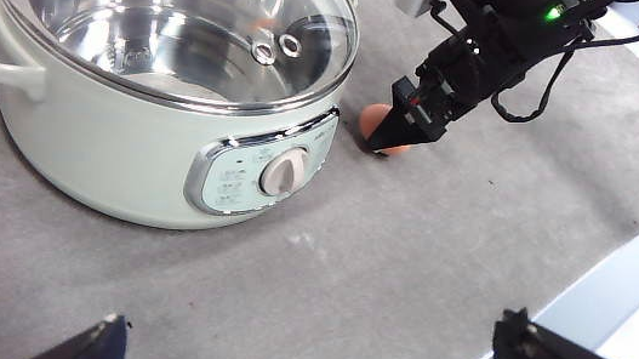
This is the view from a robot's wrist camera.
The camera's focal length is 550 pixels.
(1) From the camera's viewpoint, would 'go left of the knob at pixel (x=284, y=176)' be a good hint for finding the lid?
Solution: yes
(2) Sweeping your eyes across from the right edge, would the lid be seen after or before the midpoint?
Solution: after
